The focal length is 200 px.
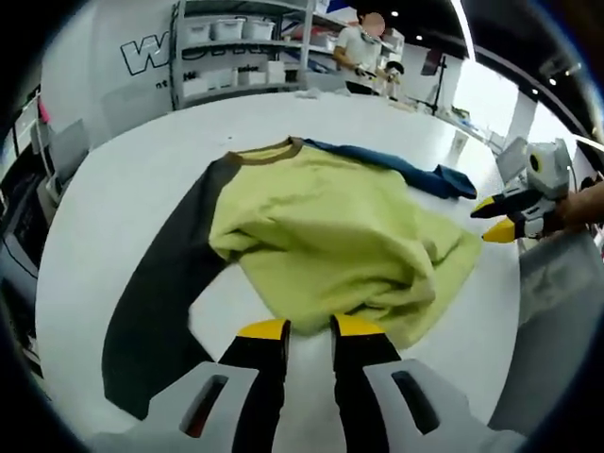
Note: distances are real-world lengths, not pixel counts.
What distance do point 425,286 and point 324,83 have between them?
1.496 metres

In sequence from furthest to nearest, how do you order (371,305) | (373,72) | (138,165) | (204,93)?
1. (204,93)
2. (373,72)
3. (138,165)
4. (371,305)

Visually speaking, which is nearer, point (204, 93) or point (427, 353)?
point (427, 353)

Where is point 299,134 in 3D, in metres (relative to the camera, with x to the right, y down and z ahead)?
(-0.013, -0.199, 0.407)

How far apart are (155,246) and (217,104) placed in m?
0.803

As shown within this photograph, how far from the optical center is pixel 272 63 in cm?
175.0

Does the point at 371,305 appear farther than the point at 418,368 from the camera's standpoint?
Yes

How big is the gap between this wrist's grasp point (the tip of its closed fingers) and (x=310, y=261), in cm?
4.6

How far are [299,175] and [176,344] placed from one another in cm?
24.7

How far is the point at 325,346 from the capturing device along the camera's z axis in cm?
12.2

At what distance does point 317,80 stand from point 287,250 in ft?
4.645

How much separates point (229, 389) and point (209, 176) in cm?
25.9

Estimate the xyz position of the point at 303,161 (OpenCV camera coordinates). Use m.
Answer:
(-0.004, -0.099, 0.301)

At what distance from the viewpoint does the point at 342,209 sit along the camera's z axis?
0.506 feet

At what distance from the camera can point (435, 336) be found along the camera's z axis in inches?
4.93

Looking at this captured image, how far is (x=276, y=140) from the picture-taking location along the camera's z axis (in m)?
0.374

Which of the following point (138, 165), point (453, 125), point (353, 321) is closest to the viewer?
point (353, 321)

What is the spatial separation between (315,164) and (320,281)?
0.201 m

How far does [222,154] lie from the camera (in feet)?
1.042

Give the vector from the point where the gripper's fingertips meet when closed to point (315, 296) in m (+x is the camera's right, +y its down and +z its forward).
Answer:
(0.010, 0.005, 0.023)

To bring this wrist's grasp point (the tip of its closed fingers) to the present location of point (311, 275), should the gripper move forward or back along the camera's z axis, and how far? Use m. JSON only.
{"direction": "forward", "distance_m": 0.037}

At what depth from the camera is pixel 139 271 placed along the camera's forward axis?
0.452ft

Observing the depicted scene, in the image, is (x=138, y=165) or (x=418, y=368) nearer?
(x=418, y=368)

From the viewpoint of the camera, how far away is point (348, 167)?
30.6 centimetres

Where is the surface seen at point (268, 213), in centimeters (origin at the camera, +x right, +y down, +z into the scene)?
(-3.1, -1.0, 16.7)

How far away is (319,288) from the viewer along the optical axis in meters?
0.151

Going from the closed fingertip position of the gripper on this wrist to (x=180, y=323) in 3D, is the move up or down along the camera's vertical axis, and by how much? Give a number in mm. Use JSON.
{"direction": "down", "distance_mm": 23}
